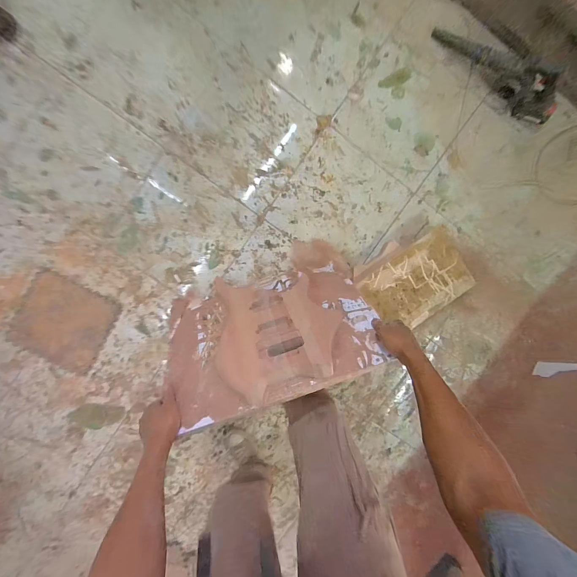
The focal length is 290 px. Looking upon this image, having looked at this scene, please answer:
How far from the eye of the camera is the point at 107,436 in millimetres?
1081

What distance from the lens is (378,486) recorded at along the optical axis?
3.880 feet

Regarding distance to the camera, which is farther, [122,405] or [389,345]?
[122,405]

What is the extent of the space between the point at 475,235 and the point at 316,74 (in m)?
0.821

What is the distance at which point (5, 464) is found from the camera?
1046 millimetres

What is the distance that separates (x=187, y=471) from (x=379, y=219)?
1217mm

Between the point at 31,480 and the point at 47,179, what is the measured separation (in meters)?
1.100

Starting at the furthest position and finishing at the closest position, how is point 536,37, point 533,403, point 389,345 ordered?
point 533,403
point 536,37
point 389,345

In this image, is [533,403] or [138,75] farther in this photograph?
[533,403]

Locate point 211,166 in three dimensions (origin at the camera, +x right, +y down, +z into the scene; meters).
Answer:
(-0.265, -0.420, 0.992)

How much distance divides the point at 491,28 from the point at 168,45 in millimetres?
1079

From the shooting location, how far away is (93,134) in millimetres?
948

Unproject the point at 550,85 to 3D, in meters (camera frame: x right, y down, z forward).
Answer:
(0.850, -0.657, 0.936)

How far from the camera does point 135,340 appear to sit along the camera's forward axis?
104.7cm

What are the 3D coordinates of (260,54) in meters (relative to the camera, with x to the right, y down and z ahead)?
(-0.093, -0.782, 0.965)

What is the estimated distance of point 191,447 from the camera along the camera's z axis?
109.5 cm

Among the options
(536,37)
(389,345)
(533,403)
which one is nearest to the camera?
(389,345)

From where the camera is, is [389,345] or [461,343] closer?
[389,345]

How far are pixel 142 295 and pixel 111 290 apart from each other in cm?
12.1

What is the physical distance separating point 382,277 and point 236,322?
576 millimetres

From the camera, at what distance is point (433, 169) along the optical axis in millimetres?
1042

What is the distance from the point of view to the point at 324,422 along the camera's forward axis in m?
0.600

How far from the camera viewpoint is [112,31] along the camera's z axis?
36.69 inches
